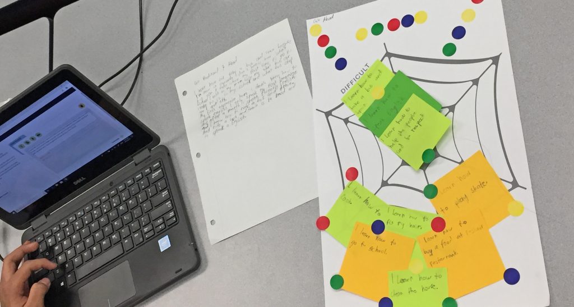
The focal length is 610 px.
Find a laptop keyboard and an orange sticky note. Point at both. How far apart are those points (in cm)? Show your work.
Laptop keyboard: pixel (106, 228), depth ≈ 106.5 cm
Orange sticky note: pixel (464, 253), depth ≈ 81.8 cm
Difference across the image ≈ 55.6 cm
Depth difference = 106.5 − 81.8 = 24.7 cm
Distance = √(difference across the image² + depth difference²) = √(55.6² + 24.7²) = 60.8 cm
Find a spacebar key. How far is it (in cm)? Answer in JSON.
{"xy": [98, 261], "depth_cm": 105.0}
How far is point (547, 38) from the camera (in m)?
0.854
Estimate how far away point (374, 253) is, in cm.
86.9
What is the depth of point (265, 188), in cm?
98.4
